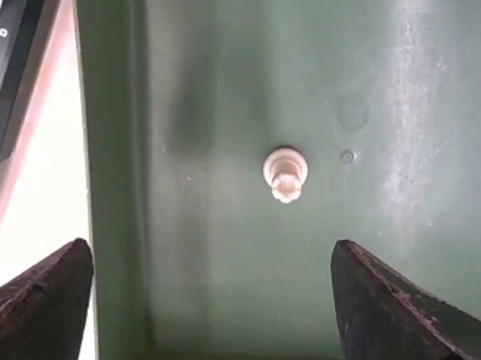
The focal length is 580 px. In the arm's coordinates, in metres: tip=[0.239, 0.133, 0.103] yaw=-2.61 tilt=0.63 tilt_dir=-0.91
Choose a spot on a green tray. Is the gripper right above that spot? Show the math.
Green tray: pixel (465, 34)
Where the gripper would land: (235, 168)
Gap right in the picture ≈ 0.086 m
Gap up in the picture ≈ 0.055 m
Picture right, in the arm's axes = (cos(yaw), sin(yaw)) = (cos(-2.61), sin(-2.61)) = (-0.862, -0.507)
Picture up, in the arm's axes = (-sin(yaw), cos(yaw)) = (0.507, -0.862)
Move = gap right · picture right + gap up · picture up = 0.086 · (-0.862, -0.507) + 0.055 · (0.507, -0.862) = (-0.046, -0.091) m
Goal = tip + move = (0.239, 0.133) + (-0.046, -0.091) = (0.193, 0.042) m
Distance to move = √((-0.046)² + (-0.091)²) = 0.102 m
Lined up (within 0.02 m)? 0.102 ≥ 0.02, so no
